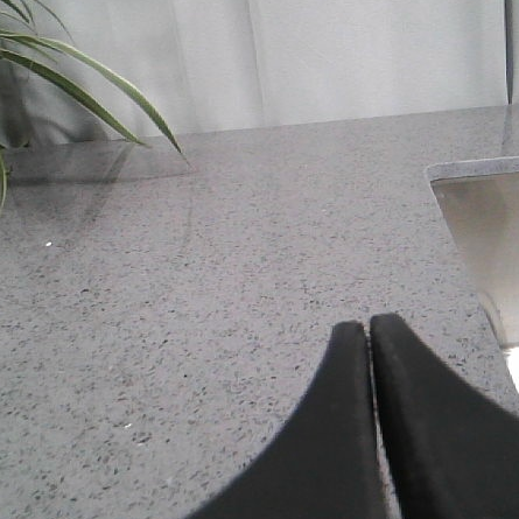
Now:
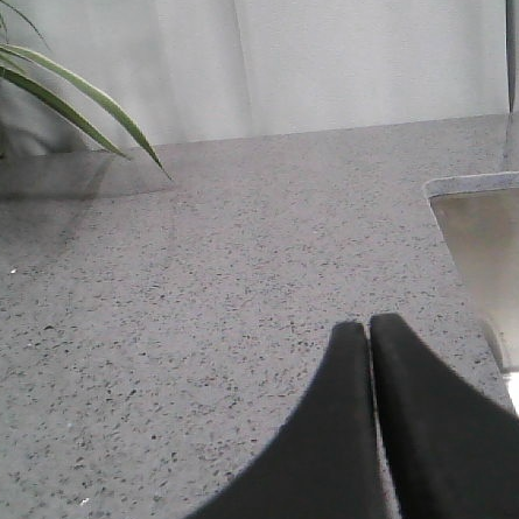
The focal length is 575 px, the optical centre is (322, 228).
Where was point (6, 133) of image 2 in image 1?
[31, 123]
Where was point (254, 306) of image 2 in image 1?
[270, 272]
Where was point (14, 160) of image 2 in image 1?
[39, 148]
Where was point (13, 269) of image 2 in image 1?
[48, 242]
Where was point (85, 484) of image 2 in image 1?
[128, 412]
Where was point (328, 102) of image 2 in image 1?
[335, 93]
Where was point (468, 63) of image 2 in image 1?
[468, 57]
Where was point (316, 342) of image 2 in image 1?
[326, 301]
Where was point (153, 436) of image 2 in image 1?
[185, 375]
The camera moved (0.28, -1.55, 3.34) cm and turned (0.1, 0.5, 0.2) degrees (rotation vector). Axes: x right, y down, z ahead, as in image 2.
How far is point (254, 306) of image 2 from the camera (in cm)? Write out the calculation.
Match in image 1: (270, 272)
Lens distortion: small
With the camera's turn undone = (270, 272) rotated by (-0.1, -0.5, -0.2) degrees = (265, 273)
Parallax in y = 273 − 306 = -33 px
Pixels from centre = 273 − 228 = 45 px
Depth = (focal length × move down − pixels from centre × move ahead) ÷ parallax = (575 × (-1.55) − 45 × 3.34) ÷ (-33) = (-891.25 − 150.3) ÷ (-33) = -1041.55 ÷ (-33) = 31.6 cm
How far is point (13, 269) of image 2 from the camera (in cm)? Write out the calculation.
Match in image 1: (48, 242)
Lens distortion: small
With the camera's turn undone = (48, 242) rotated by (-0.1, -0.5, -0.2) degrees = (42, 244)
Parallax in x = 42 − 13 = 29 px
Pixels from centre = 42 − 322 = -280 px
Depth = (focal length × move right − pixels from centre × move ahead) ÷ parallax = (575 × 0.28 − (-280) × 3.34) ÷ 29 = (161 − (-935.2)) ÷ 29 = 1096.2 ÷ 29 = 37.8 cm
